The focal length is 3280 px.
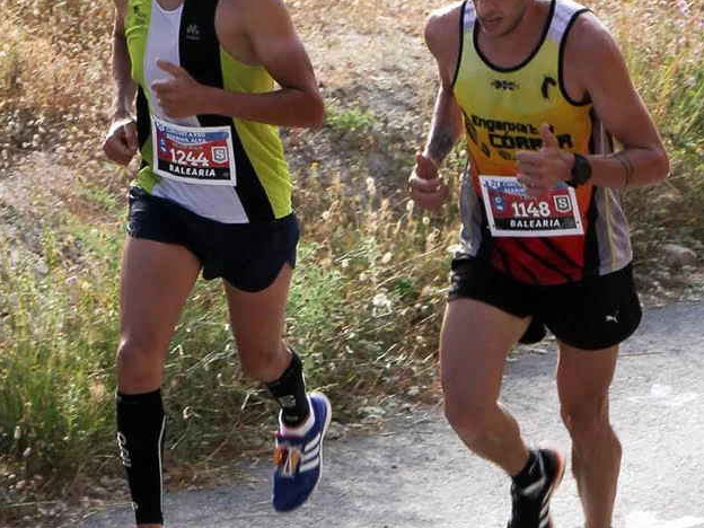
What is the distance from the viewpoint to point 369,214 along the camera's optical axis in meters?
13.8

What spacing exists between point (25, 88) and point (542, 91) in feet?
23.6

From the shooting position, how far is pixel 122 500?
10577 mm

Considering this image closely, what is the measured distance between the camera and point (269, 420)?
11.9 metres

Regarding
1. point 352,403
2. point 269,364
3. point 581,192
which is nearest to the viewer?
point 581,192

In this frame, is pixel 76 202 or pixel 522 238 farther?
pixel 76 202

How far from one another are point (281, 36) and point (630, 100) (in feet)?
4.65

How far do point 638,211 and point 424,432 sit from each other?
3882 mm

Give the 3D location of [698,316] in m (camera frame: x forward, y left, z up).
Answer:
(14.10, -1.49, -0.23)

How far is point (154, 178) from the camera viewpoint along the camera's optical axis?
9410 millimetres

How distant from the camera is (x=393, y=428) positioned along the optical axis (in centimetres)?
1196

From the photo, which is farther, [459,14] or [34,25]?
[34,25]

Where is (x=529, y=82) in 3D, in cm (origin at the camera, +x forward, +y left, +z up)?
(806, -44, 45)

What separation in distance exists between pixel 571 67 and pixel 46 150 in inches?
258

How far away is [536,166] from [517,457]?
1.19 metres

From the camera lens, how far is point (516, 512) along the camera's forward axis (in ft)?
28.7

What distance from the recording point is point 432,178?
8561 mm

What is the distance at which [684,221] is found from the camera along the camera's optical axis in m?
15.7

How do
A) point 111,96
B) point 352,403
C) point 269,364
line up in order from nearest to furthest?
point 269,364
point 352,403
point 111,96

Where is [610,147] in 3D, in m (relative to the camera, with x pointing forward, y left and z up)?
(8.31, -0.66, 0.30)

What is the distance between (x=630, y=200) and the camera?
15502 mm

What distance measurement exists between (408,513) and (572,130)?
2.59 m

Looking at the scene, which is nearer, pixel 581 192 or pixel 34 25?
pixel 581 192
